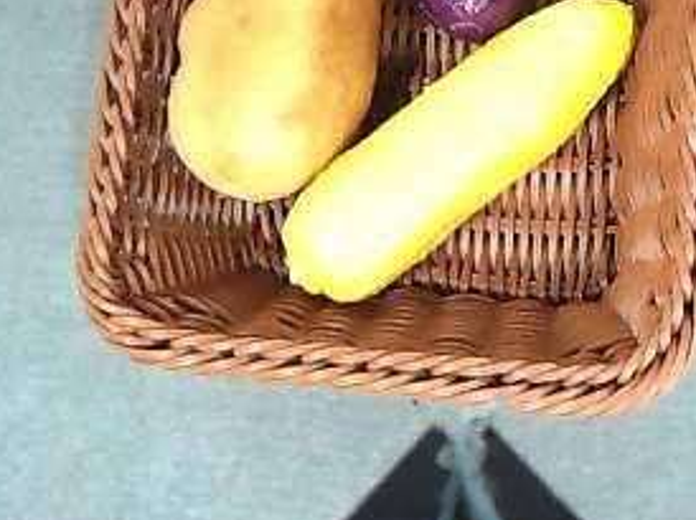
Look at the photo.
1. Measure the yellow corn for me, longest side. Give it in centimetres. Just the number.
13.4
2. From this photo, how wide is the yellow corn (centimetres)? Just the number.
3.7
